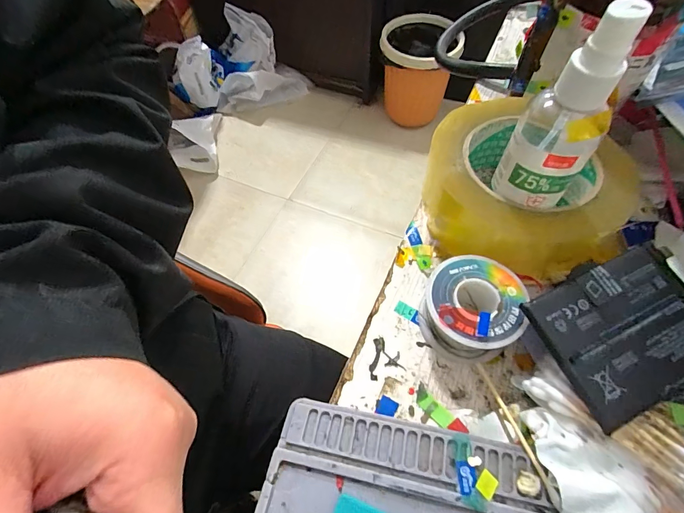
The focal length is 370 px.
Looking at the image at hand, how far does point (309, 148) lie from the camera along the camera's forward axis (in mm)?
1365

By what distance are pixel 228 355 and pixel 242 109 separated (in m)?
1.331

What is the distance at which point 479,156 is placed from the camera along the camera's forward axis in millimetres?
277

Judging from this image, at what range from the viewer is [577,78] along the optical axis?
16.2cm

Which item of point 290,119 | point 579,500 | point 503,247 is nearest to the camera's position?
point 579,500

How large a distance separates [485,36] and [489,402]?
447mm

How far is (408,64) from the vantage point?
124.7 centimetres

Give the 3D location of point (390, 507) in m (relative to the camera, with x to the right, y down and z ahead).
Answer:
(0.022, 0.116, 0.170)

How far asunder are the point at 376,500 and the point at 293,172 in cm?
122.5

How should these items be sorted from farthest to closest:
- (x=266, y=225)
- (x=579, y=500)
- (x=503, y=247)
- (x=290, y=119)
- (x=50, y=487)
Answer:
(x=290, y=119) → (x=266, y=225) → (x=503, y=247) → (x=579, y=500) → (x=50, y=487)

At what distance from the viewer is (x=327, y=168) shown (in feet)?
4.258

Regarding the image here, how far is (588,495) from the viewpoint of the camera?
0.160m

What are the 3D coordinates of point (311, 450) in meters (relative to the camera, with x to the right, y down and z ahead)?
(-0.015, 0.098, 0.186)

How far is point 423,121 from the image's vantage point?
4.860ft

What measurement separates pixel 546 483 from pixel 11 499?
20.3 centimetres

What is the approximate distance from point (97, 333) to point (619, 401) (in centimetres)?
22.5

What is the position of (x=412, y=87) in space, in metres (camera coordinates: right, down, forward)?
(0.259, -0.622, 1.352)

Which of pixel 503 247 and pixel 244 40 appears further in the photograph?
pixel 244 40

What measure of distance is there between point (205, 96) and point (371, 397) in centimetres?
140.8

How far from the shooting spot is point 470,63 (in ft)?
1.184

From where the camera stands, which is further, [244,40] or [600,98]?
[244,40]

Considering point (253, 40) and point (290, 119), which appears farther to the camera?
point (290, 119)

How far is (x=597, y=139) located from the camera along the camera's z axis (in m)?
0.176
